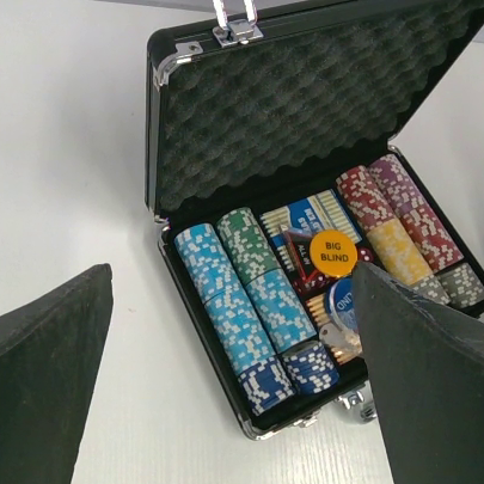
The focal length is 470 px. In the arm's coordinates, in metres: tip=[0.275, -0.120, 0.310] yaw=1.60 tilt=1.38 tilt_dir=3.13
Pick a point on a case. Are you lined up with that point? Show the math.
Case: at (271, 100)
Going straight down, the gripper lands at: (172, 402)
Gap right in the image ≈ 0.056 m
Gap up in the image ≈ 0.202 m
Image right, in the arm's axes = (cos(yaw), sin(yaw)) = (cos(1.60), sin(1.60)) = (-0.029, 1.000)
Image up, in the arm's axes = (-sin(yaw), cos(yaw)) = (-1.000, -0.029)
Move = gap right × image right + gap up × image up = 0.056 × (-0.029, 1.000) + 0.202 × (-1.000, -0.029) = (-0.204, 0.050) m
Target = tip + move = (0.275, -0.120) + (-0.204, 0.050) = (0.071, -0.070) m
Distance to move = √((-0.204)² + 0.050²) = 0.210 m
Lined up (within 0.02 m)? 0.210 ≥ 0.02, so no
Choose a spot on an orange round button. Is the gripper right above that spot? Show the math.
Orange round button: at (332, 250)
Going straight down, the gripper lands at: (172, 402)
Gap right in the image ≈ 0.144 m
Gap up in the image ≈ 0.136 m
Image right, in the arm's axes = (cos(yaw), sin(yaw)) = (cos(1.60), sin(1.60)) = (-0.029, 1.000)
Image up, in the arm's axes = (-sin(yaw), cos(yaw)) = (-1.000, -0.029)
Move = gap right × image right + gap up × image up = 0.144 × (-0.029, 1.000) + 0.136 × (-1.000, -0.029) = (-0.140, 0.140) m
Target = tip + move = (0.275, -0.120) + (-0.140, 0.140) = (0.135, 0.020) m
Distance to move = √((-0.140)² + 0.140²) = 0.198 m
Lined up (within 0.02 m)? 0.198 ≥ 0.02, so no
